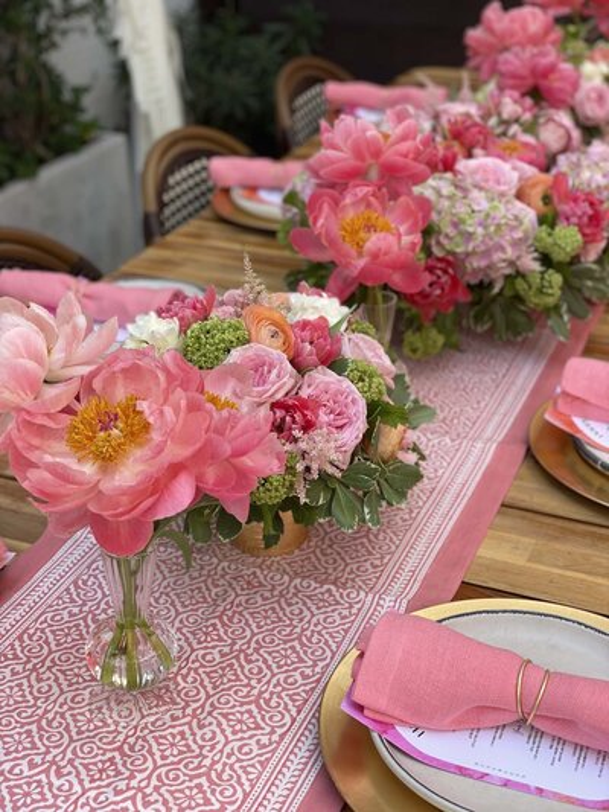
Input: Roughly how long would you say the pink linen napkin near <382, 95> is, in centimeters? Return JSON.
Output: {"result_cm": 23}
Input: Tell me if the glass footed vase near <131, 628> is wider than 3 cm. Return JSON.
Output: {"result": true}
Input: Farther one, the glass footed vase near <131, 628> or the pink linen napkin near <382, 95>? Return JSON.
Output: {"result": "pink linen napkin"}
